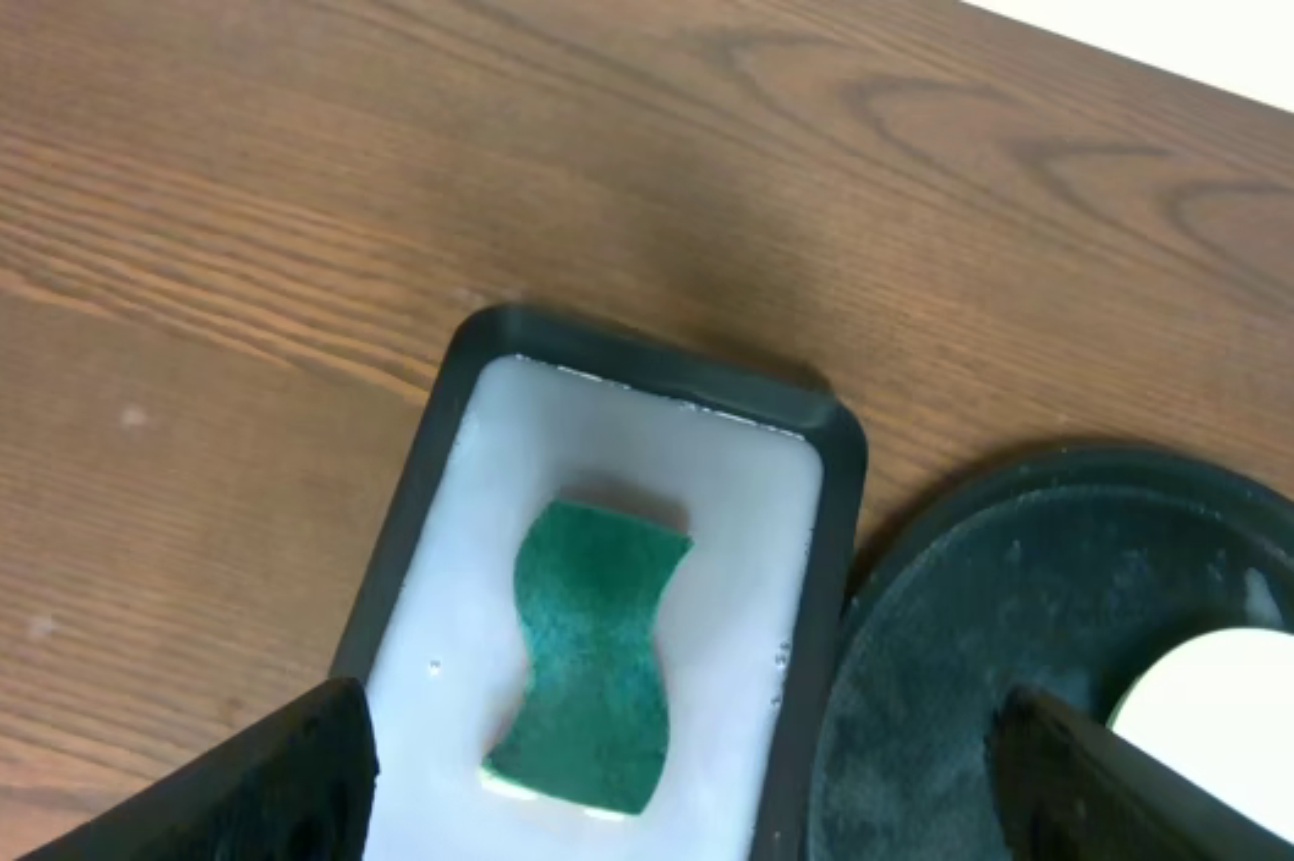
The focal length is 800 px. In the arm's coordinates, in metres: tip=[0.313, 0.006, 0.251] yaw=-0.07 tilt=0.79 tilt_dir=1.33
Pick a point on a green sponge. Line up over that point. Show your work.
Green sponge: pixel (583, 749)
Where the gripper would land: (575, 710)
Error right in the picture ≈ 0.004 m
Error up in the picture ≈ -0.015 m
Picture right, in the arm's axes = (cos(yaw), sin(yaw)) = (cos(-0.07), sin(-0.07)) = (0.998, -0.070)
Picture up, in the arm's axes = (-sin(yaw), cos(yaw)) = (0.070, 0.998)
Move = error right · picture right + error up · picture up = 0.004 · (0.998, -0.070) + (-0.015) · (0.070, 0.998) = (0.003, -0.015) m
Target = tip + move = (0.313, 0.006) + (0.003, -0.015) = (0.316, -0.009) m
Distance to move = √(0.003² + (-0.015)²) = 0.015 m
Lined up already (within 0.02 m)? 0.015 < 0.02, so yes
